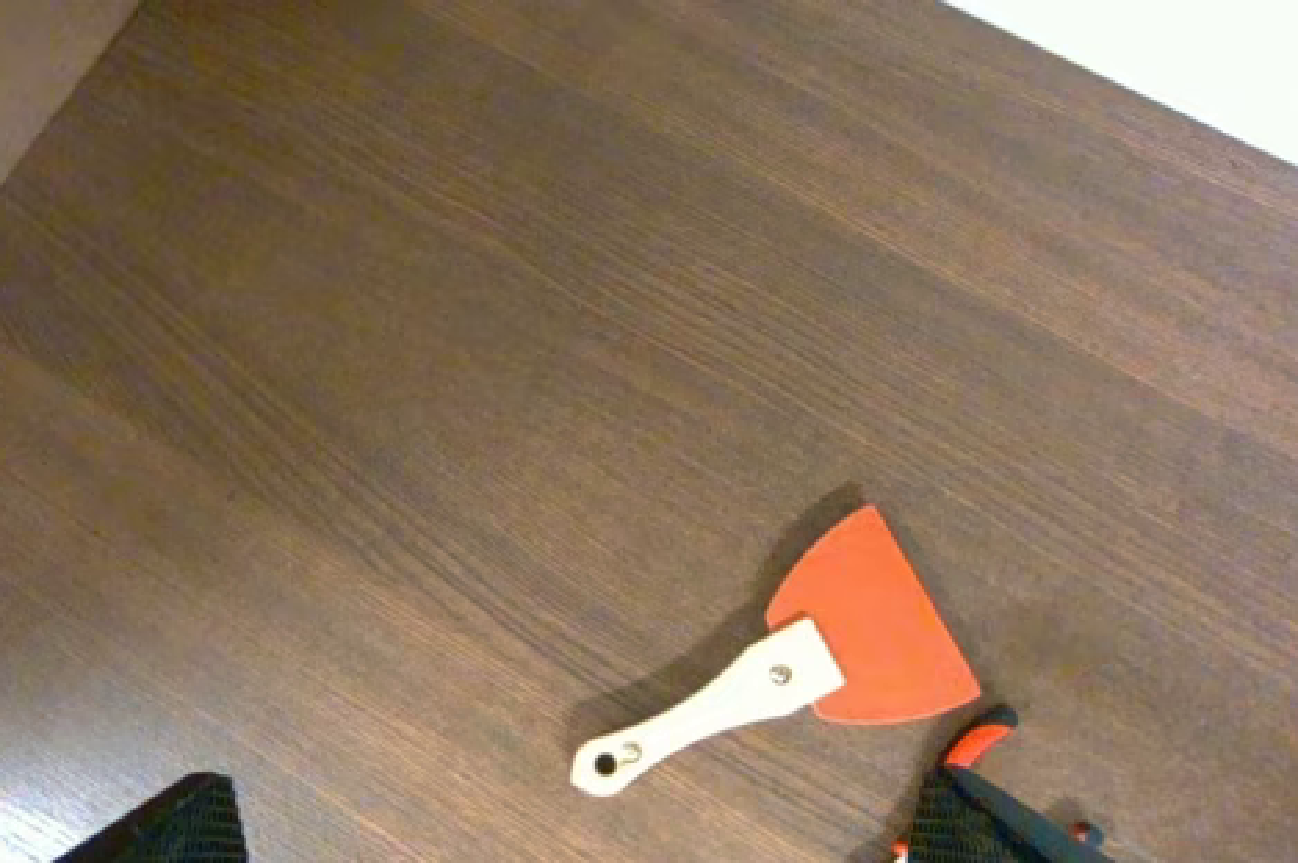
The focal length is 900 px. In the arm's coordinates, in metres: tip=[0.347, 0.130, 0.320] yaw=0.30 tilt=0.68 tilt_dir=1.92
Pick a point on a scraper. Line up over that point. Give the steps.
Scraper: pixel (862, 654)
Where the gripper would land: (607, 732)
Error right in the picture ≈ 0.117 m
Error up in the picture ≈ 0.036 m
Picture right, in the arm's axes = (cos(yaw), sin(yaw)) = (cos(0.30), sin(0.30)) = (0.955, 0.296)
Picture up, in the arm's axes = (-sin(yaw), cos(yaw)) = (-0.296, 0.955)
Move = error right × picture right + error up × picture up = 0.117 × (0.955, 0.296) + 0.036 × (-0.296, 0.955) = (0.101, 0.069) m
Goal = tip + move = (0.347, 0.130) + (0.101, 0.069) = (0.448, 0.199) m
Distance to move = √(0.101² + 0.069²) = 0.122 m
Lined up to begin with (within 0.02 m)? 0.122 ≥ 0.02, so no
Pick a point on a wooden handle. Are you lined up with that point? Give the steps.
Wooden handle: pixel (781, 676)
Where the gripper would land: (607, 732)
Error right in the picture ≈ 0.080 m
Error up in the picture ≈ 0.025 m
Picture right, in the arm's axes = (cos(yaw), sin(yaw)) = (cos(0.30), sin(0.30)) = (0.955, 0.296)
Picture up, in the arm's axes = (-sin(yaw), cos(yaw)) = (-0.296, 0.955)
Move = error right × picture right + error up × picture up = 0.080 × (0.955, 0.296) + 0.025 × (-0.296, 0.955) = (0.069, 0.048) m
Goal = tip + move = (0.347, 0.130) + (0.069, 0.048) = (0.416, 0.178) m
Distance to move = √(0.069² + 0.048²) = 0.084 m
Lined up (within 0.02 m)? 0.084 ≥ 0.02, so no
